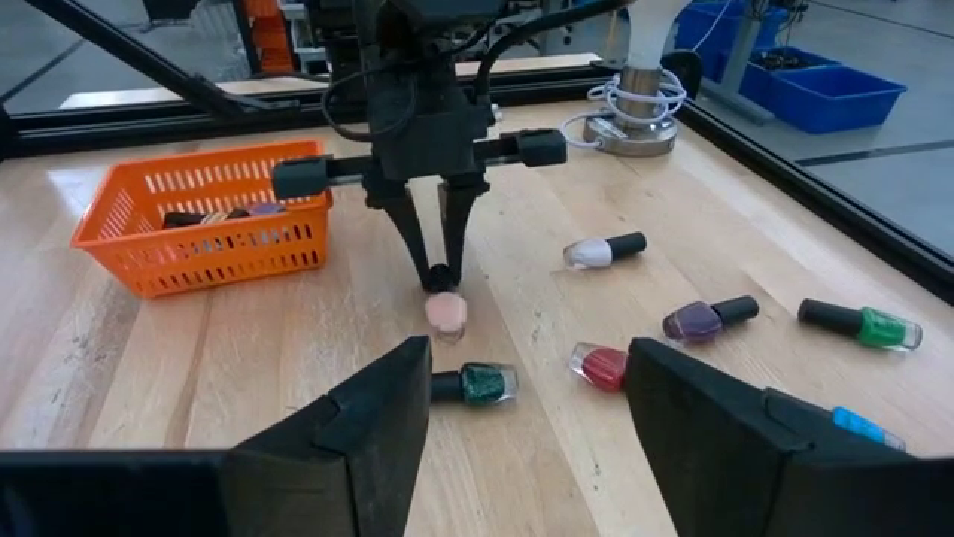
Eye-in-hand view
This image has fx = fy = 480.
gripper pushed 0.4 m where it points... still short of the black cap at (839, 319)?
No
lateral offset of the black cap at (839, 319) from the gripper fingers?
0.215 m to the right
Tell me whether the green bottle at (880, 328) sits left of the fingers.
No
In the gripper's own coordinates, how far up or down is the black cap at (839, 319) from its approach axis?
0.079 m down
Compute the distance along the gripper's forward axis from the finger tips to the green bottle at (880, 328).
0.163 m
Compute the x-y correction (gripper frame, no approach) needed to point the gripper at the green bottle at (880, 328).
0.233 m to the right, 0.080 m down
